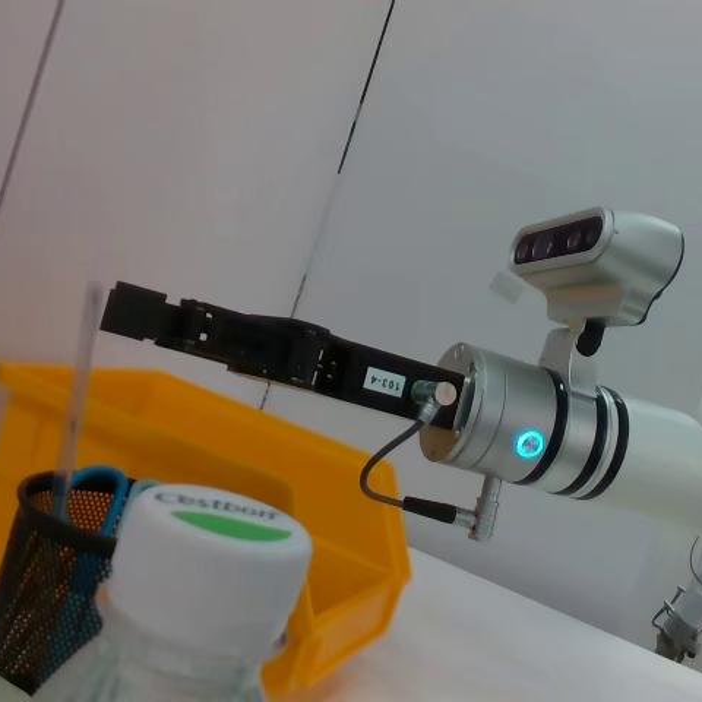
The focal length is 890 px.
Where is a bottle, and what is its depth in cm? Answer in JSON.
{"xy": [199, 593], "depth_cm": 14.0}
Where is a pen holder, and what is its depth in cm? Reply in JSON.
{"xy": [44, 614], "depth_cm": 34.5}
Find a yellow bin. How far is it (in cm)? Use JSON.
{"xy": [138, 439], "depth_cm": 44.8}
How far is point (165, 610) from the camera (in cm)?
14.0
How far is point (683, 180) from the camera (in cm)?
81.9
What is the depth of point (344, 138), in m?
0.886
